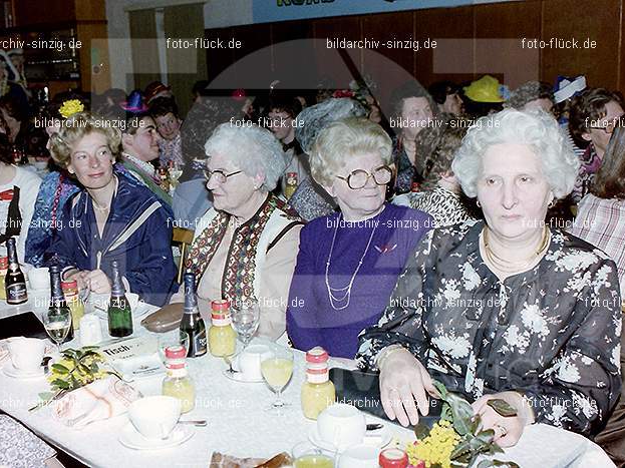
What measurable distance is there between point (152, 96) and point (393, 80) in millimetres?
2591

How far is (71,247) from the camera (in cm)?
326

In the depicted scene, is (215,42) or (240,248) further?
(215,42)

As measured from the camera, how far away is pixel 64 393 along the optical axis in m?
1.78

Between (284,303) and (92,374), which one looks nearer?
(92,374)

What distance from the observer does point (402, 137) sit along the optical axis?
5.29 metres

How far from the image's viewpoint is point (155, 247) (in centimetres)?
314

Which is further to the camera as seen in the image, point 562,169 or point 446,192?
point 446,192

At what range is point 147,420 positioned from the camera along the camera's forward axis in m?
1.58

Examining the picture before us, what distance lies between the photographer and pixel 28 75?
36.6 ft

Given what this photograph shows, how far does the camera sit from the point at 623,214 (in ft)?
9.64

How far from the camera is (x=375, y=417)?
169cm

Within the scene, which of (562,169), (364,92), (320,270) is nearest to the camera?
(562,169)

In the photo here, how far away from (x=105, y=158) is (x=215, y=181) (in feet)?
2.15

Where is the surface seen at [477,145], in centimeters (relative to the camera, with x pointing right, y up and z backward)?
(47, 25, -202)

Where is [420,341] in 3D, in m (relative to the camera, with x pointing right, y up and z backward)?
(0.32, -0.32, -2.08)

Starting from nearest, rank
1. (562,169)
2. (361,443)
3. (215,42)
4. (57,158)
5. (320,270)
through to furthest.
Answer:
(361,443) < (562,169) < (320,270) < (57,158) < (215,42)

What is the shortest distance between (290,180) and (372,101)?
1989mm

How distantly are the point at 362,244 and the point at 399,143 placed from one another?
2.82 m

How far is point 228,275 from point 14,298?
0.82 metres

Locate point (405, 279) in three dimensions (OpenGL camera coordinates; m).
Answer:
(0.28, -0.14, -2.12)

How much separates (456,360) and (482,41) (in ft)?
17.8

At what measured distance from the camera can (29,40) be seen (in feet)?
37.0
